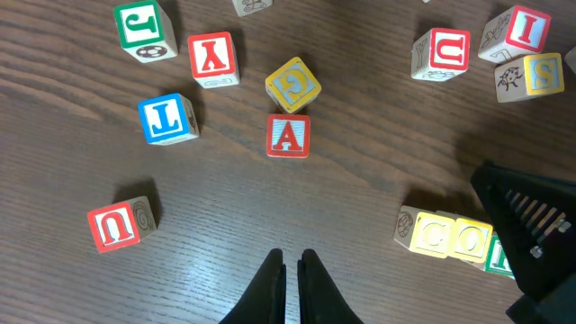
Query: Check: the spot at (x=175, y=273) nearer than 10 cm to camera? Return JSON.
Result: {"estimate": false}
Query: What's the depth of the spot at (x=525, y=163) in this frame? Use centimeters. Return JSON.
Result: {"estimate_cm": 25.0}
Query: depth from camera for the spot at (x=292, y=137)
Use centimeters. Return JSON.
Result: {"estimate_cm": 20.8}
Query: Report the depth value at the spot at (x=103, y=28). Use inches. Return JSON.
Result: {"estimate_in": 9.0}
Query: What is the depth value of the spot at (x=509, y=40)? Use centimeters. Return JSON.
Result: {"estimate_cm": 21.6}
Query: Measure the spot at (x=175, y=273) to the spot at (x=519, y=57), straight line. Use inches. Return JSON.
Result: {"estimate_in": 12.7}
